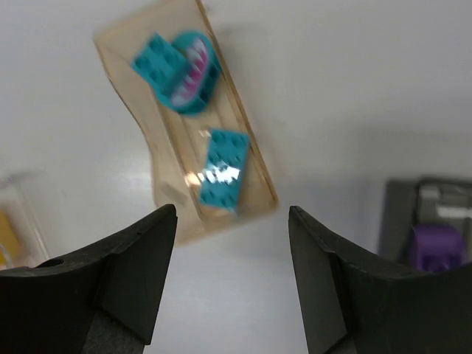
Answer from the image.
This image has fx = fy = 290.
in this photo, which way does the small teal brick at (228, 147) have to slide to end up at the purple lego at (438, 248): right or left?
=> right
On screen, relative to the small teal brick at (228, 147), is the purple lego at (438, 248) up or down?
=> down
do the fingertips undershoot the small teal brick at (228, 147) when the gripper goes 13 cm forward? Answer yes or no.
=> no
